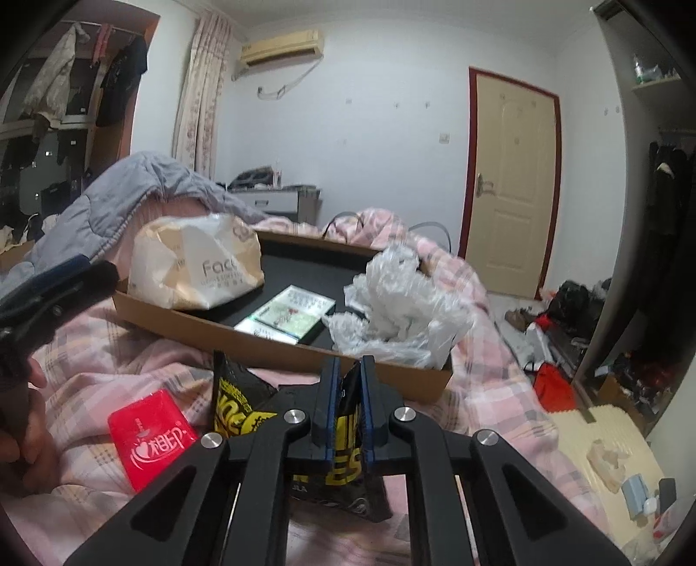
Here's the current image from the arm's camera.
Find a cardboard tray. Give the pixel, then the depth in mm.

column 279, row 348, 176 mm

Need to know the nearer one: pixel column 500, row 365 or pixel column 183, row 168.

Pixel column 500, row 365, by the look of it.

Can you see the beige facial-tissue pack? (yes/no)

yes

Say how far pixel column 249, row 193 is from pixel column 293, row 251.

approx 1728 mm

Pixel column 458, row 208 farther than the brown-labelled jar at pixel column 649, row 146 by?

This image doesn't seem to have a brown-labelled jar in it.

Does the photo show a red tissue pack? (yes/no)

yes

Where in the image do you see the flat green-and-white box, and how far from the camera (in mm)?

column 287, row 316, 233 mm

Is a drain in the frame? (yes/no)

no

